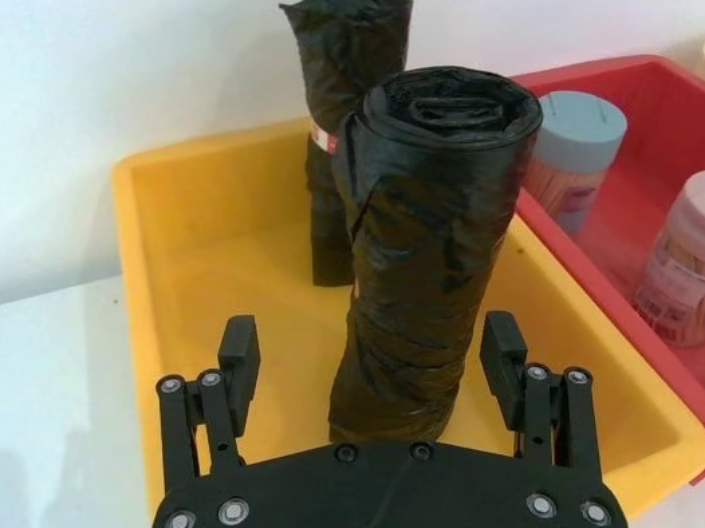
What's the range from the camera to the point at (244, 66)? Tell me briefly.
From the viewpoint of this photo, the point at (244, 66) is 10.8 inches away.

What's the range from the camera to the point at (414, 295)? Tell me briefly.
From the viewpoint of this photo, the point at (414, 295) is 6.5 inches away.

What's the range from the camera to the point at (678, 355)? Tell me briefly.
From the viewpoint of this photo, the point at (678, 355) is 10.9 inches away.

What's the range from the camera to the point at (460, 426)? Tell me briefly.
From the viewpoint of this photo, the point at (460, 426) is 9.8 inches away.

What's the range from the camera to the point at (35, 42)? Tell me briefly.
From the viewpoint of this photo, the point at (35, 42) is 9.1 inches away.

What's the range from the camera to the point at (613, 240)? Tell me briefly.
From the viewpoint of this photo, the point at (613, 240) is 13.3 inches away.

